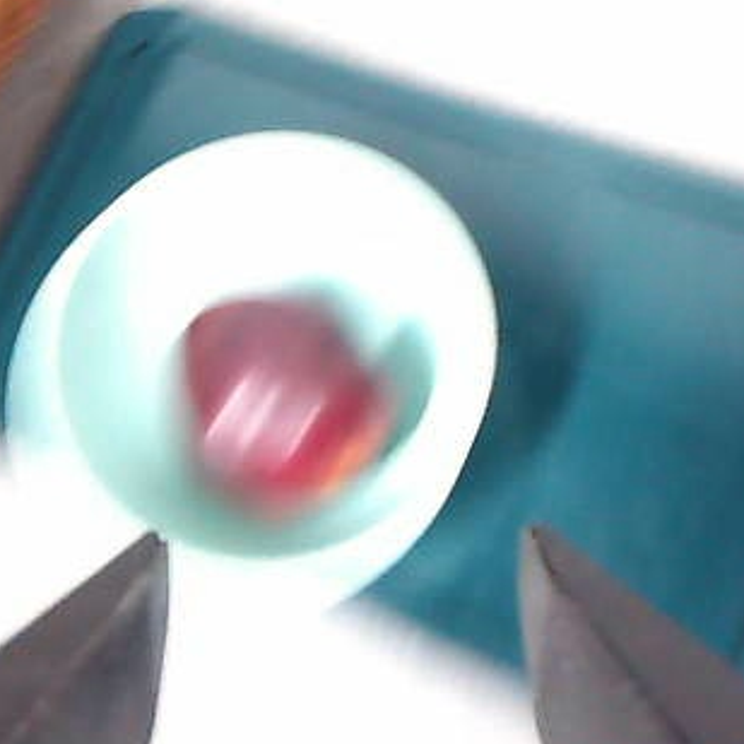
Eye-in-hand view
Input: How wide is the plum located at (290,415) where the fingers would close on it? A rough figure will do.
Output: approximately 0.05 m
